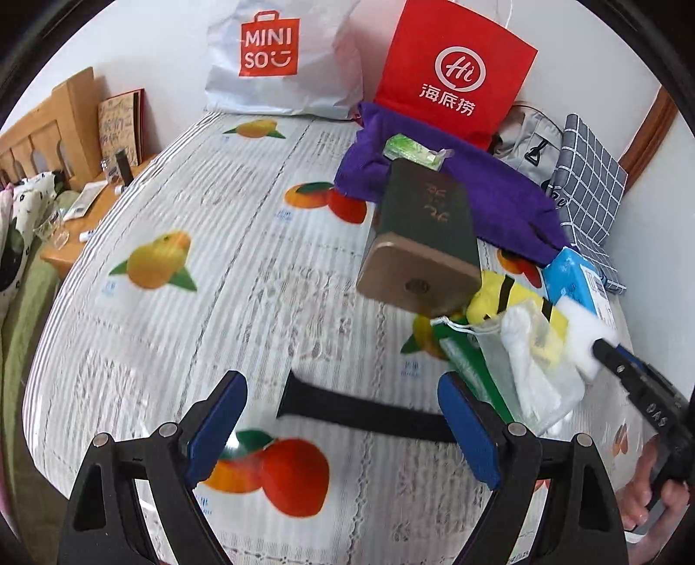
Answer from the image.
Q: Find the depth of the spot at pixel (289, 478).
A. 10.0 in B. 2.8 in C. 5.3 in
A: C
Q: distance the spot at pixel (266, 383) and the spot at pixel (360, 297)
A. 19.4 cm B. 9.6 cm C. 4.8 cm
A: B
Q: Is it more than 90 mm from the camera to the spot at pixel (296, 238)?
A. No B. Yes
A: B
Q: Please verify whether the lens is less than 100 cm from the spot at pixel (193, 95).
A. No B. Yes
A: B
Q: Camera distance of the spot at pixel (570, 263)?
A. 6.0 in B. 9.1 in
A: B
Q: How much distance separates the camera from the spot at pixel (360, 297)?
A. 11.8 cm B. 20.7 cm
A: B
